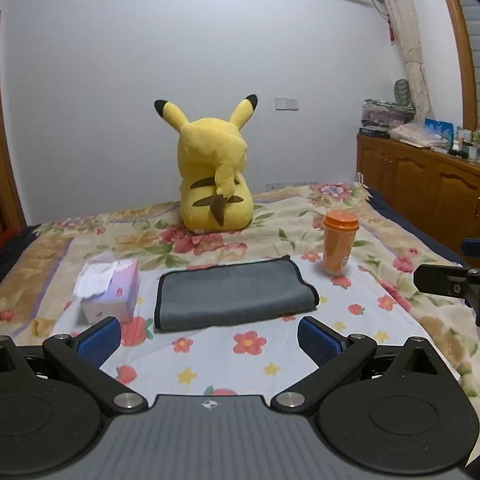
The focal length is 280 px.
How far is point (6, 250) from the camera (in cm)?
74.2
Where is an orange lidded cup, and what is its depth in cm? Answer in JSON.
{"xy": [337, 242], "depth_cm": 55.2}
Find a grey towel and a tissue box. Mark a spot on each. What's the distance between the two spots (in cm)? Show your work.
Grey towel: at (232, 293), depth ≈ 54.6 cm
Tissue box: at (108, 291), depth ≈ 49.0 cm
Offset in the image plane ≈ 23.5 cm
Depth offset = 54.6 - 49.0 = 5.6 cm
Straight-line distance = sqrt(offset in the image plane^2 + depth offset^2) = sqrt(23.5^2 + 5.6^2) = 24.2 cm
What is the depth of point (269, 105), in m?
1.653
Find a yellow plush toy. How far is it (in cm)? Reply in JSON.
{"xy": [214, 170], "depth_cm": 80.3}
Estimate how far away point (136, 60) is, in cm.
139.3
